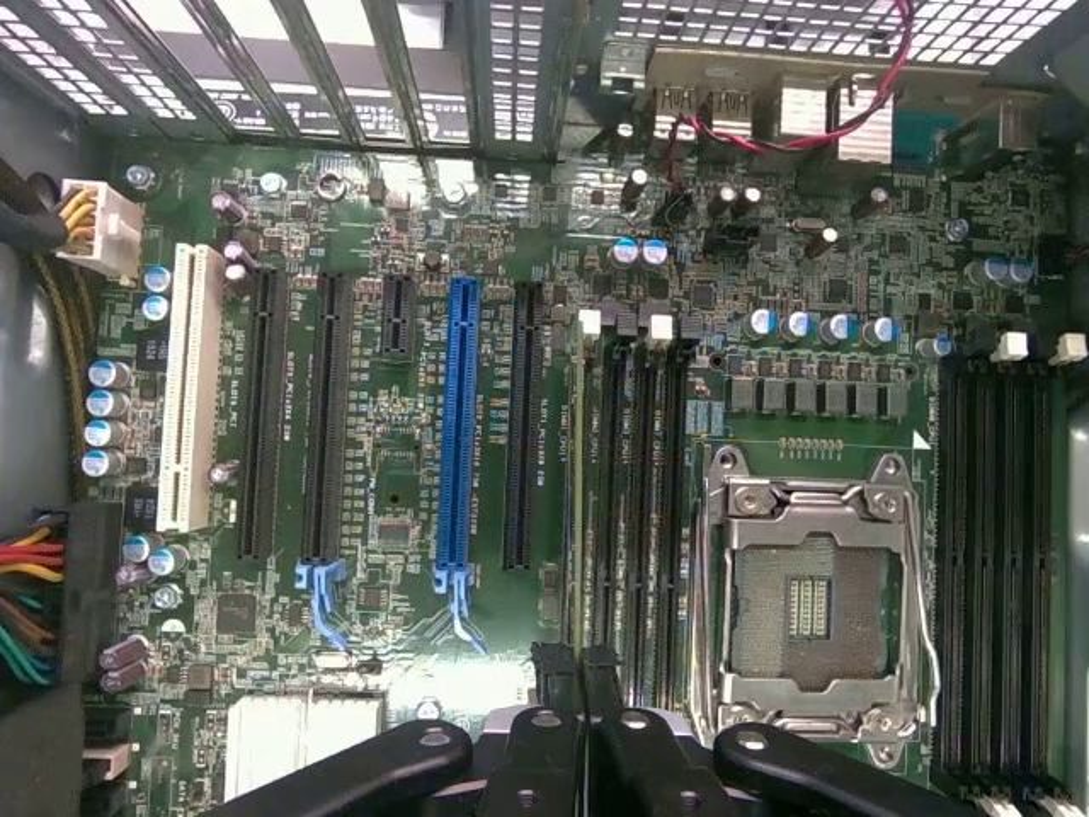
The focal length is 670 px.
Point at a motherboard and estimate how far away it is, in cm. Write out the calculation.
Position in the image: (463, 417)
Edges: (97, 478), (940, 494)
Size in the image = √((940 - 97)² + (494 - 478)²) = 843 px
Real size ≈ 27.0 cm
Depth = focal length · real size / size in the image = 670 · 27.0 / 843 = 21.5 cm
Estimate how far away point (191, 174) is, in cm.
21.2
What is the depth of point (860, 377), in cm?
22.1
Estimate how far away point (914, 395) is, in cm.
22.3
